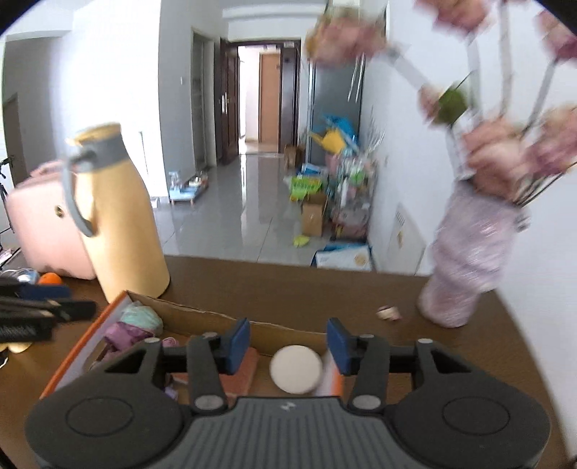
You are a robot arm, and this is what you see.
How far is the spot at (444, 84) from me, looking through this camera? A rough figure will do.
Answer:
about 72 cm
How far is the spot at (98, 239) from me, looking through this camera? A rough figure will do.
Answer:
about 33 cm
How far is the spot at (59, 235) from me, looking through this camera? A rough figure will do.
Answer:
about 38 cm
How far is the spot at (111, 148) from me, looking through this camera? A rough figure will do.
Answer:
about 30 cm
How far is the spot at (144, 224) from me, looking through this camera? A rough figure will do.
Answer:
about 38 cm
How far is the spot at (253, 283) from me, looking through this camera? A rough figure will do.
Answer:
about 49 cm
